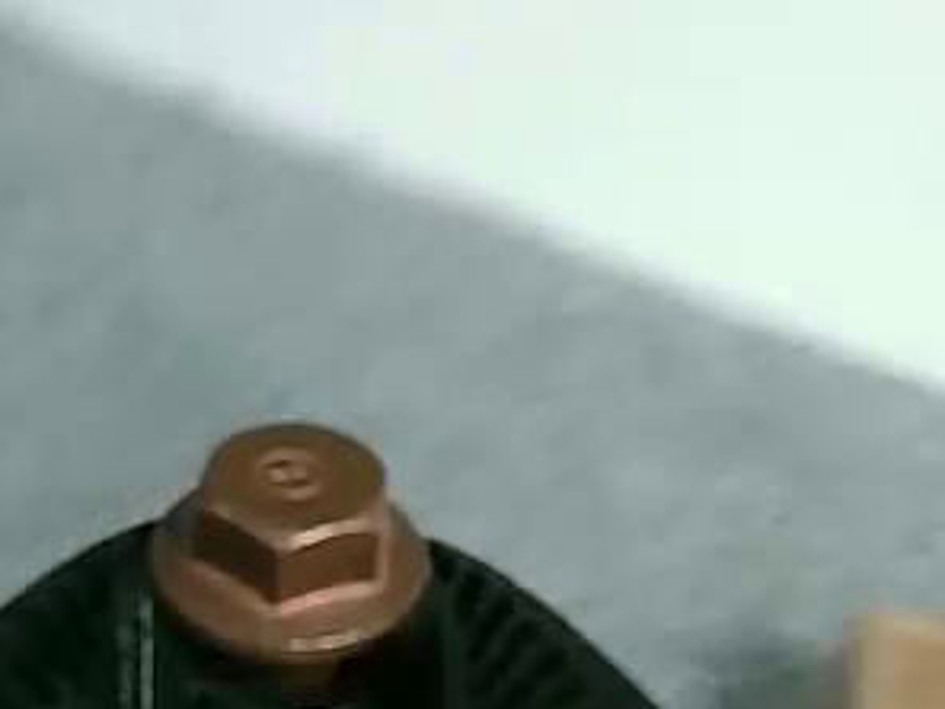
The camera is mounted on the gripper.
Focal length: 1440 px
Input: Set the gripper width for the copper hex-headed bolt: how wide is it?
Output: Roughly 1.9 cm.
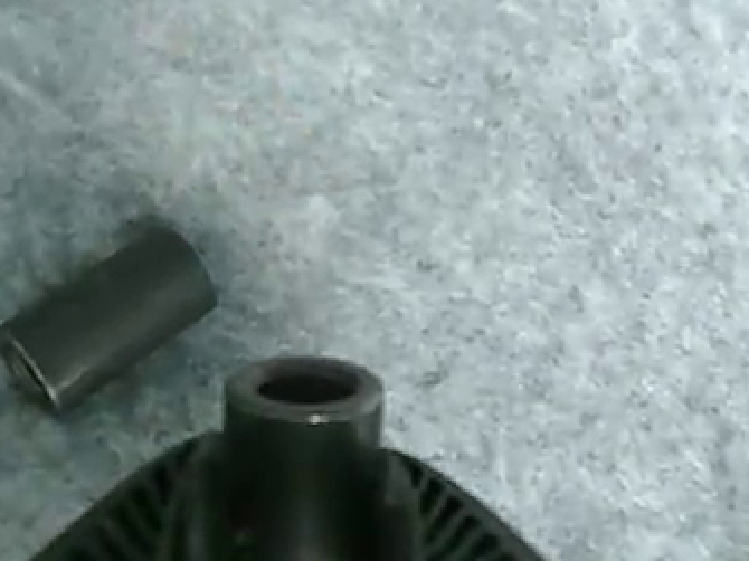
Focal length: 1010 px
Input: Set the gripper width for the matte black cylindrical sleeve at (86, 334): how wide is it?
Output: Roughly 1.7 cm.
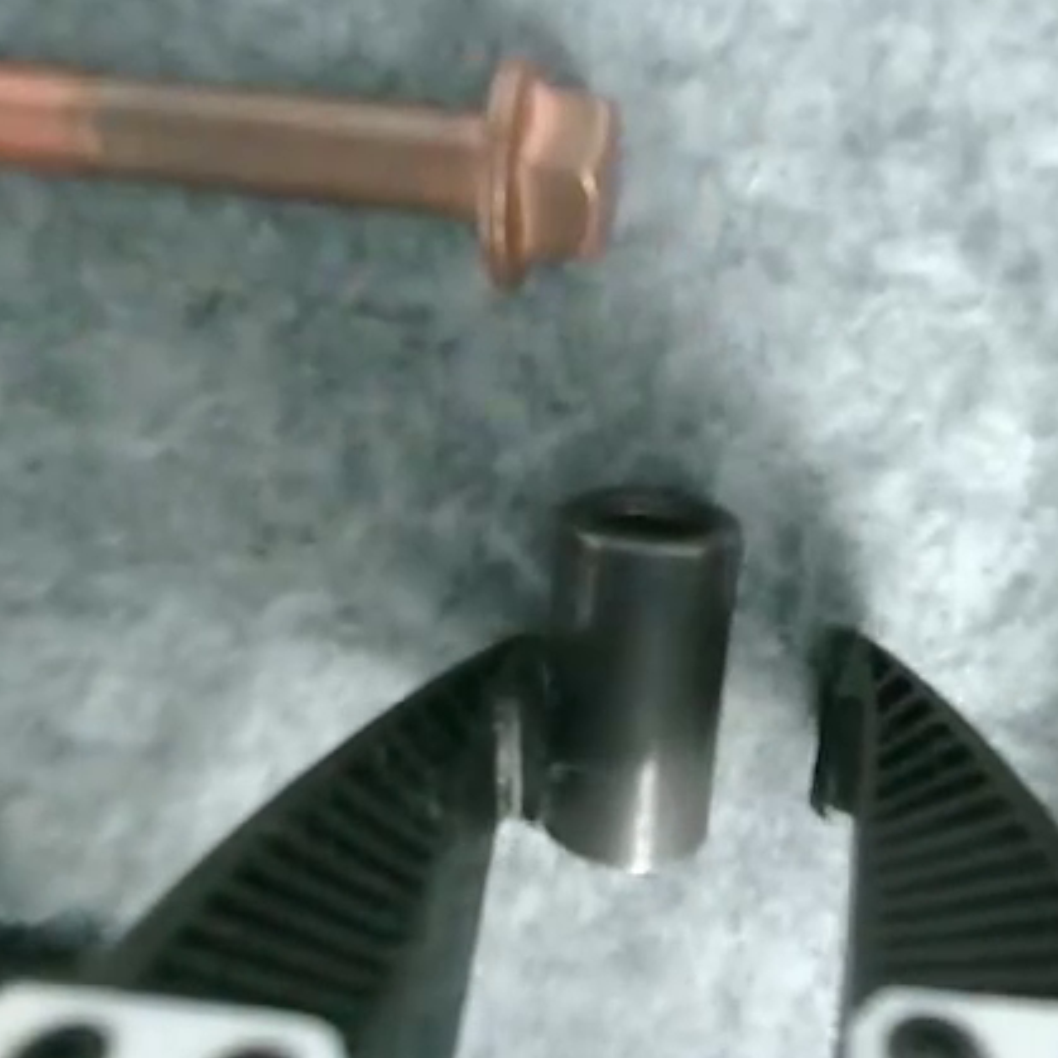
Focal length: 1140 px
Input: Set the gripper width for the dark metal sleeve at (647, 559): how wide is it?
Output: Roughly 1.7 cm.
